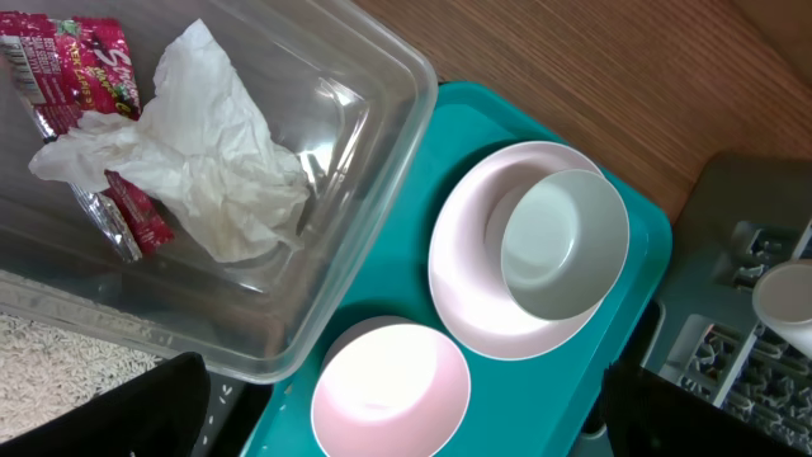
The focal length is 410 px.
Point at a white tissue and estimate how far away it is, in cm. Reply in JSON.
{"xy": [198, 154], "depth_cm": 24.1}
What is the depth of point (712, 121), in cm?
41.3
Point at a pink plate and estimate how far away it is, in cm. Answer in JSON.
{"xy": [486, 321], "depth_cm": 35.9}
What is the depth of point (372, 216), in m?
0.21
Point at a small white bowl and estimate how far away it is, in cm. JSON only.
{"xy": [565, 241], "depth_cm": 37.1}
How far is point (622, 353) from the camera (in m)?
0.41
